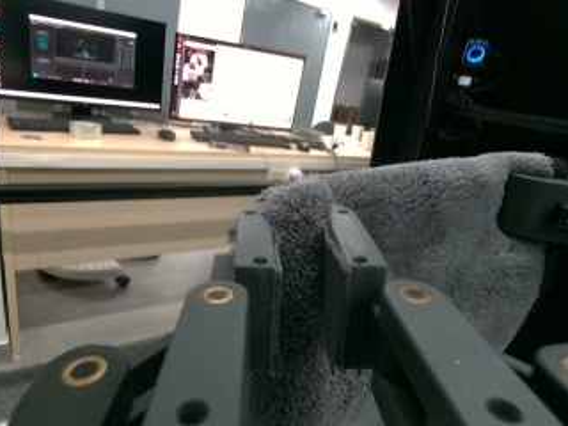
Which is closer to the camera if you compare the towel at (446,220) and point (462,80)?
towel at (446,220)

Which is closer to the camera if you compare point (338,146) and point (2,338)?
point (2,338)

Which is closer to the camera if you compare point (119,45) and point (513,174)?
point (513,174)

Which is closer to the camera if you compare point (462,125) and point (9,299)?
point (9,299)

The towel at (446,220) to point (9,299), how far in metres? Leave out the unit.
1.38

